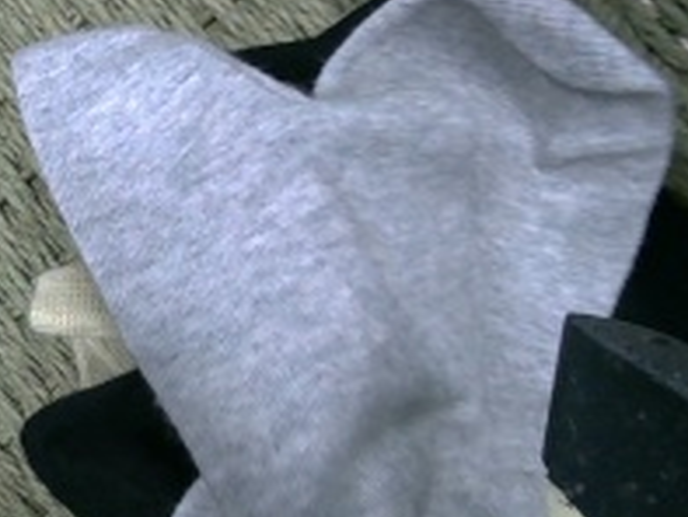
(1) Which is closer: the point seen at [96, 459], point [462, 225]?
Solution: The point seen at [96, 459] is in front.
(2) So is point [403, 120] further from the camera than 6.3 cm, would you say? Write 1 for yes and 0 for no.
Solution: 1
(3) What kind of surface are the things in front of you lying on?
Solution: A woven, straw-like surface
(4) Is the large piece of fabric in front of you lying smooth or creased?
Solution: Creased
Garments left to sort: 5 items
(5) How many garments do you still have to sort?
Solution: 5 items
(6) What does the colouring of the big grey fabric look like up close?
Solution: Mottled, heathered grey
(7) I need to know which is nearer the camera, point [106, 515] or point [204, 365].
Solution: Point [204, 365] is nearer.
